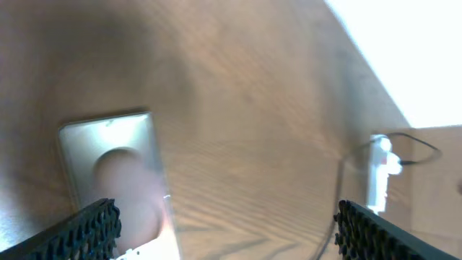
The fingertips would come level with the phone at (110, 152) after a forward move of 11.4 cm.
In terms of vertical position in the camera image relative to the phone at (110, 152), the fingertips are further down.
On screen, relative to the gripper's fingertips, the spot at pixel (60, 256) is lower.
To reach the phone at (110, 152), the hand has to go left.
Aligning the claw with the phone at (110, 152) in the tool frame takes 11.3 cm to the left and 4.2 cm down.
